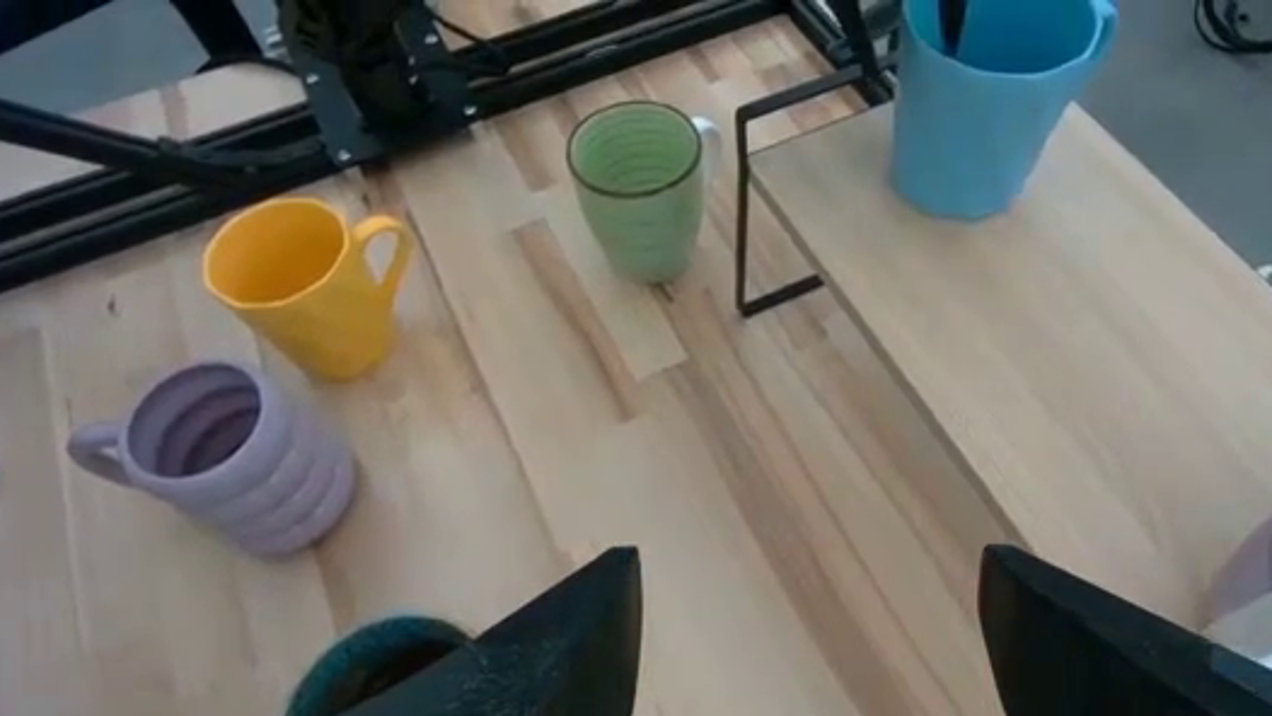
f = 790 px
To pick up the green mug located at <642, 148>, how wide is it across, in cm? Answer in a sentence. The width of the green mug located at <642, 148> is 9.1 cm.
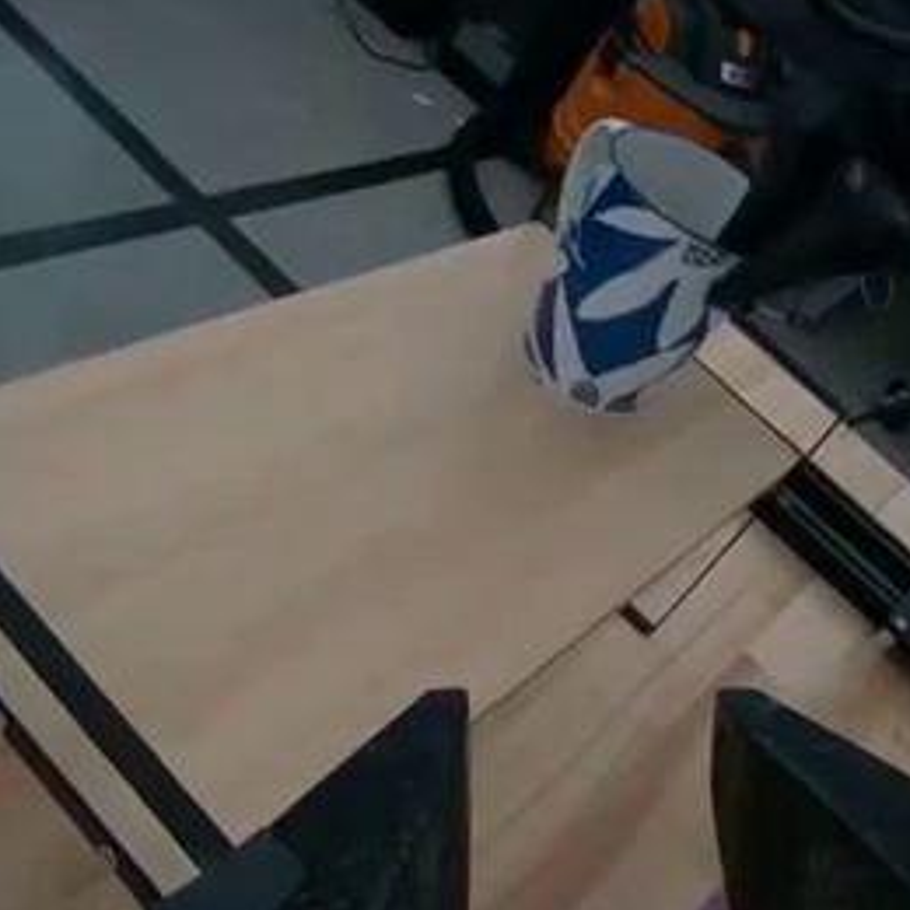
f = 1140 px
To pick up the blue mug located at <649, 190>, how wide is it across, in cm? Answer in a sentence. The width of the blue mug located at <649, 190> is 6.6 cm.
